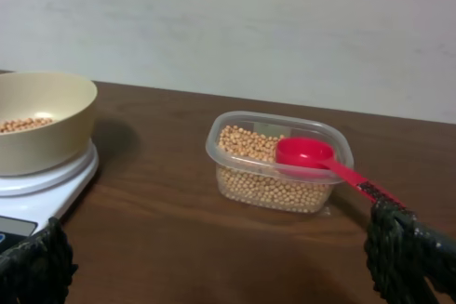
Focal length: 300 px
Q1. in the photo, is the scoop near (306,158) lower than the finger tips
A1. No.

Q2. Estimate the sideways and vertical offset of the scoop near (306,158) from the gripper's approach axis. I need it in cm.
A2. Move the gripper 10.6 cm right and 9.1 cm down.

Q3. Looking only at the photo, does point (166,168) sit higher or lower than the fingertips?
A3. In the photo, point (166,168) appears higher than the fingertips.

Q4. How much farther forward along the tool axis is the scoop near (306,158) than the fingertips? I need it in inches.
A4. Roughly 8.8 in ahead of the tips.

